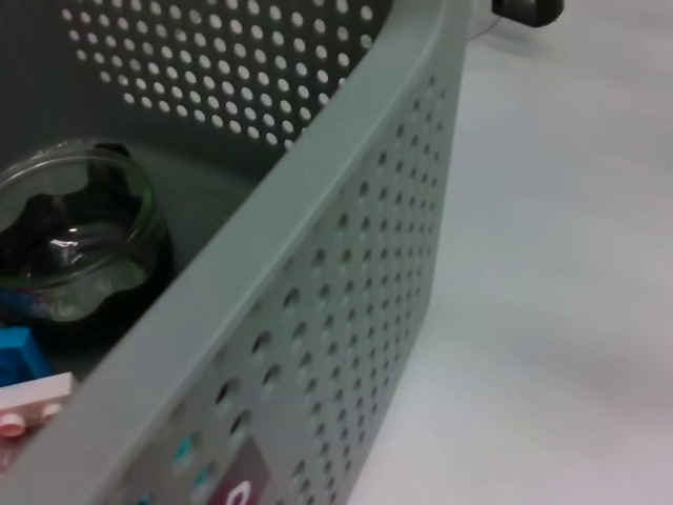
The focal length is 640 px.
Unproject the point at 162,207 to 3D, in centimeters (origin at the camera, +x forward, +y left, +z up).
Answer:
(31.2, 8.1, 2.4)

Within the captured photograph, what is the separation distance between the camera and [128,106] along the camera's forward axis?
0.317 metres

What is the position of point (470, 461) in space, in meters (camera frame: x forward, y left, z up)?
(0.226, -0.049, -0.072)

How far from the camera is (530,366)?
0.249 m

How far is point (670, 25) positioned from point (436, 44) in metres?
0.361

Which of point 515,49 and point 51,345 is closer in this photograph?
point 51,345

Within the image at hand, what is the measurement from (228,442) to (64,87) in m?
0.267

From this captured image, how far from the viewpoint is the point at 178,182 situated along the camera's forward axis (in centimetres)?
32.2

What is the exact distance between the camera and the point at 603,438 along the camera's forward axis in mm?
229

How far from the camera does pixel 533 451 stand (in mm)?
227

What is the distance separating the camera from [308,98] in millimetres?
264

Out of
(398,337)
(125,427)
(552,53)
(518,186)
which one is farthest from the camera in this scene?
(552,53)

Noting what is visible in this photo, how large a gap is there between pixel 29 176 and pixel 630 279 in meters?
0.257

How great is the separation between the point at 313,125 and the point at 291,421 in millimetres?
62

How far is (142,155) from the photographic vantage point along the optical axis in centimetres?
33.4

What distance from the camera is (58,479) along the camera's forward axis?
66 millimetres

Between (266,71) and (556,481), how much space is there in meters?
0.190

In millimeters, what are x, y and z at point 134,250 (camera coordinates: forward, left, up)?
(239, 73, 2)

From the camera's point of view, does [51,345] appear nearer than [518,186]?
Yes

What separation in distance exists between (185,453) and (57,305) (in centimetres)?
15.9

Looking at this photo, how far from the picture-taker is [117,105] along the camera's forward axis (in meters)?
0.320

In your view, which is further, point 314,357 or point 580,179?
point 580,179

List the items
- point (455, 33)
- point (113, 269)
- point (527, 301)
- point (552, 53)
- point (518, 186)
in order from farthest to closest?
point (552, 53), point (518, 186), point (527, 301), point (113, 269), point (455, 33)
